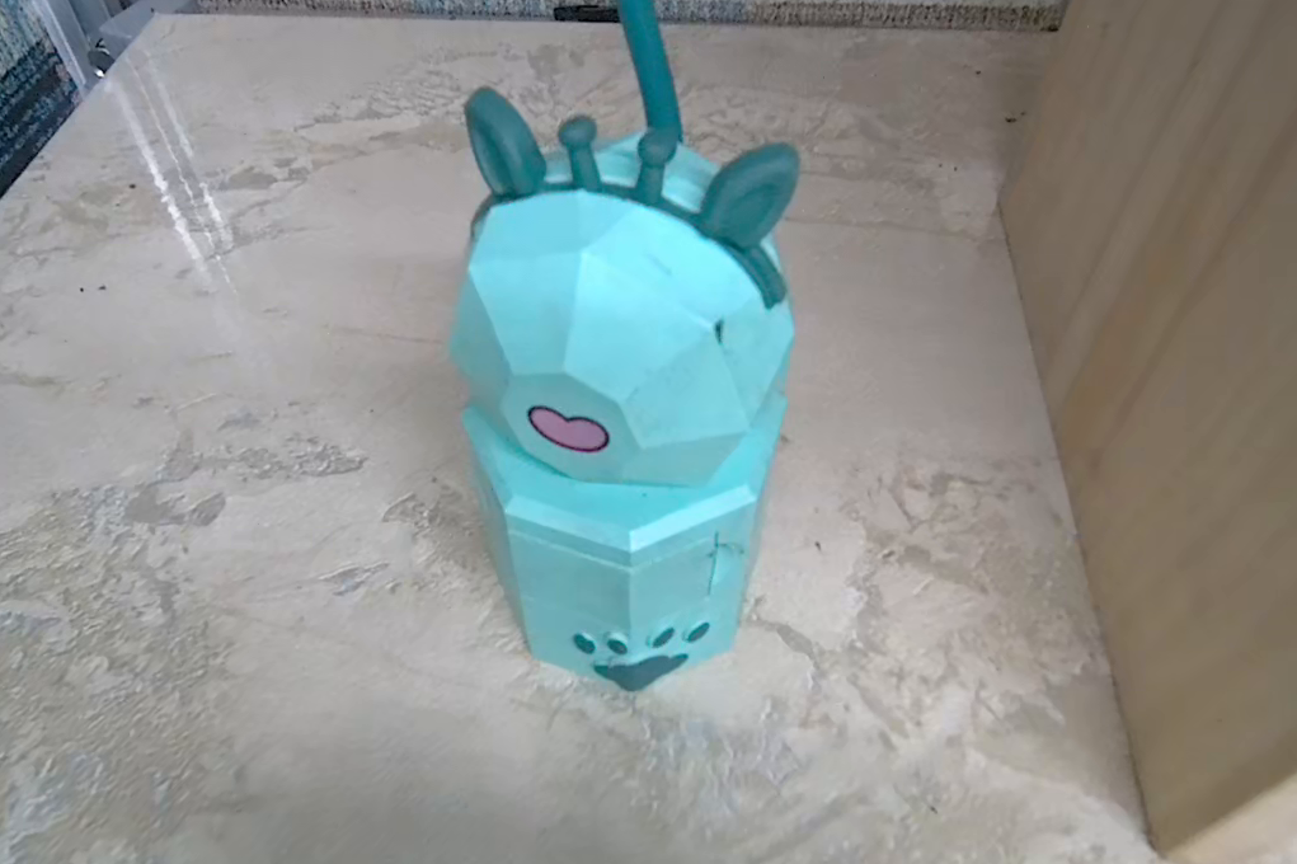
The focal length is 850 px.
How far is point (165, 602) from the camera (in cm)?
20.0
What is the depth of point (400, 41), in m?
0.366
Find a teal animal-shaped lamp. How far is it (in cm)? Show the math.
Position in the image: (620, 346)
Endpoints: (478, 212), (772, 230)
Span in pixels = sqrt((772 - 478)^2 + (230 - 212)^2) = 295 px
True span: about 4.6 cm
Distance = focal length * true span / span in pixels = 850 * 4.6 / 295 = 13.3 cm
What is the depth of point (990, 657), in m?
0.185
